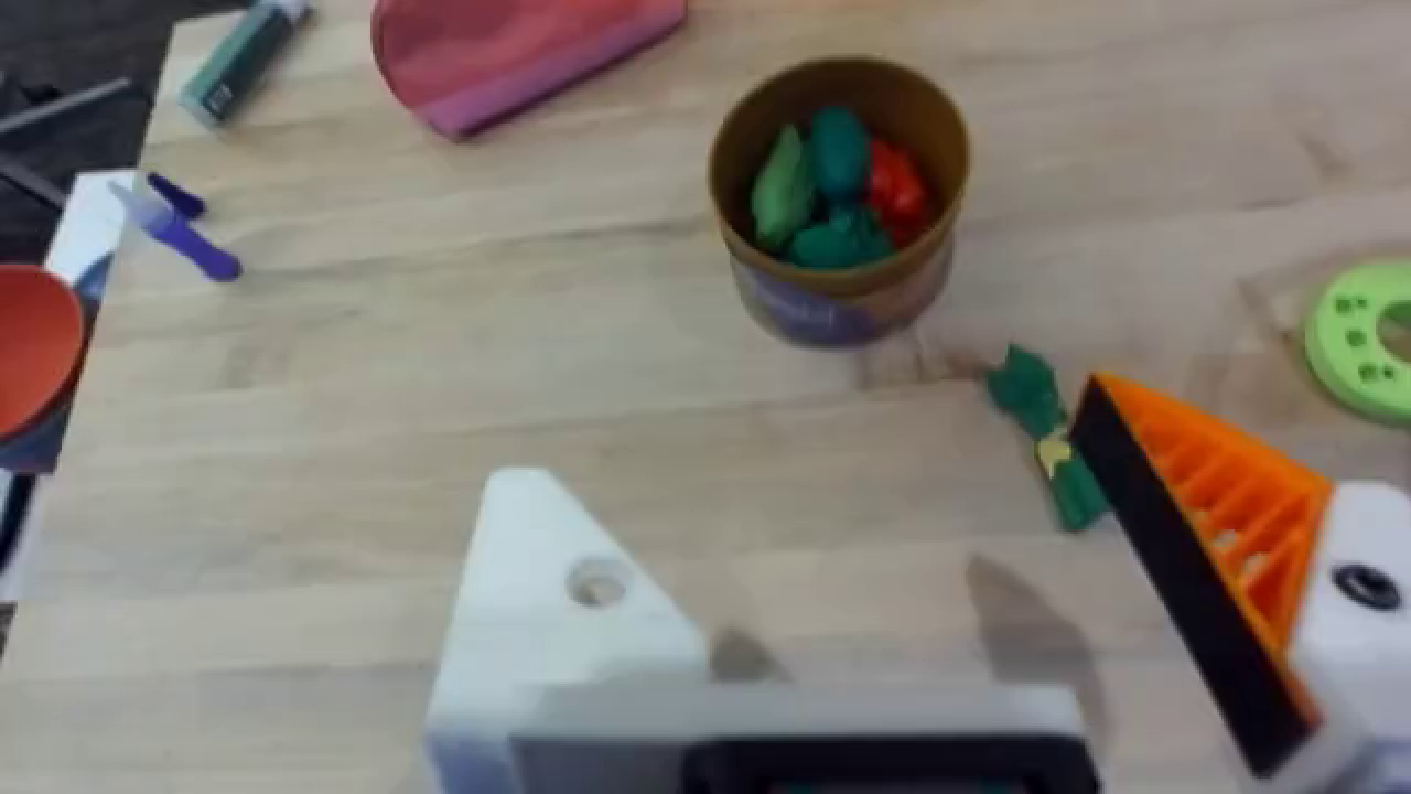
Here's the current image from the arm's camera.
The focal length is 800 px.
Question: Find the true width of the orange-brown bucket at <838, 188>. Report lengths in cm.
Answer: It's about 14.2 cm across.

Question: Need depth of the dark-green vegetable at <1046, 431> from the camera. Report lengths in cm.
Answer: The camera is 46.3 cm from the dark-green vegetable at <1046, 431>.

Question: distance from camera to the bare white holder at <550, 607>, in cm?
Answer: Its depth is about 13.6 cm.

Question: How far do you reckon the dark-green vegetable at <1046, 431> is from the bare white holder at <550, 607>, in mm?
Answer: Close to 398 mm.

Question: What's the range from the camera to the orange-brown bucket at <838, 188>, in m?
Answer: That's 0.476 m.

